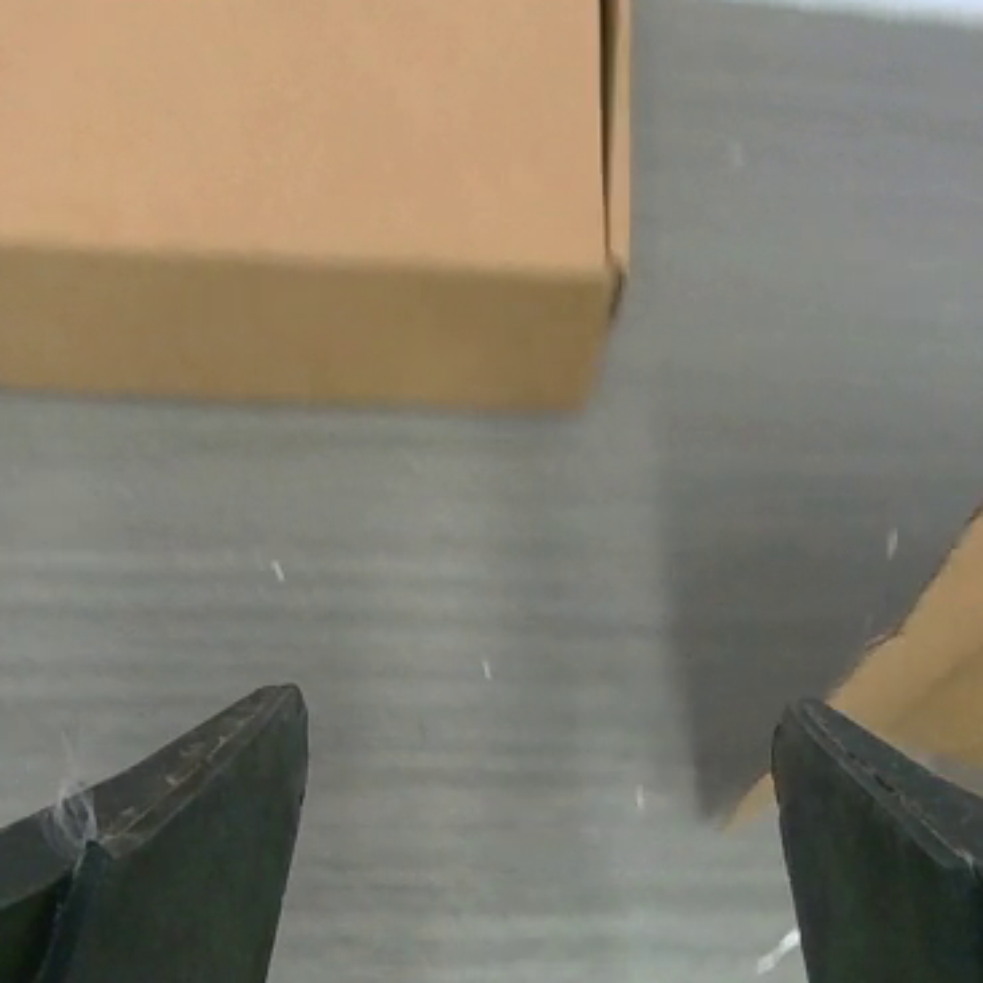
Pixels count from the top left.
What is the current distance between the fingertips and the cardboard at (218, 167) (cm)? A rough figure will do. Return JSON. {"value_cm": 19}
